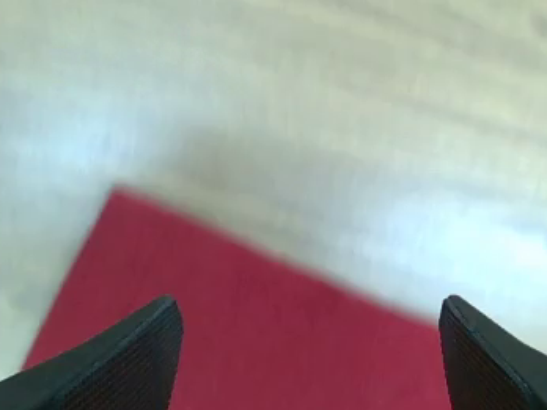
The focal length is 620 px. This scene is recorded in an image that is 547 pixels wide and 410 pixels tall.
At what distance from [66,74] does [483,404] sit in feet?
0.66

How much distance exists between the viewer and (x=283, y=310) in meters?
0.26

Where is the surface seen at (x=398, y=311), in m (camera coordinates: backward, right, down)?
(-0.266, 0.055, 0.047)

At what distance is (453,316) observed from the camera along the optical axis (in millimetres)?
132

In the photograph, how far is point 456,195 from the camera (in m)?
0.27

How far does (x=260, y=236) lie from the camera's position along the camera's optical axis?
0.26 metres

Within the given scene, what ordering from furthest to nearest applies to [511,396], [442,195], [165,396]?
1. [442,195]
2. [165,396]
3. [511,396]

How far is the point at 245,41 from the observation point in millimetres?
254

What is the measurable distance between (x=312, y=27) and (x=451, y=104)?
2.75 inches

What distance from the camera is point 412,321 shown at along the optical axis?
0.876ft

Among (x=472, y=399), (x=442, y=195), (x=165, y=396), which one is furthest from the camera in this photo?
(x=442, y=195)

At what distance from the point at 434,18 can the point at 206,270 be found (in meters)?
0.15

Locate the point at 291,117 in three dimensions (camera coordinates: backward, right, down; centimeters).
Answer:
(-25.8, 0.8, -3.6)

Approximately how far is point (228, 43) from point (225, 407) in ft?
0.49

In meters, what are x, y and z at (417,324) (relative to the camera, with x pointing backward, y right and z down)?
(-0.267, 0.064, 0.053)

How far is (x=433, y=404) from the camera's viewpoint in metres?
0.27

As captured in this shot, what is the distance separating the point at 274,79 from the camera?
0.26 m

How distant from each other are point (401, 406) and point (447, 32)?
167mm

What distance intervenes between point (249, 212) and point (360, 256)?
5.2 centimetres

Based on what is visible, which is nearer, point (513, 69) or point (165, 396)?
point (165, 396)

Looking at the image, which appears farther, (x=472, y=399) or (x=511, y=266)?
(x=511, y=266)

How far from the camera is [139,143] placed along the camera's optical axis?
0.25 metres
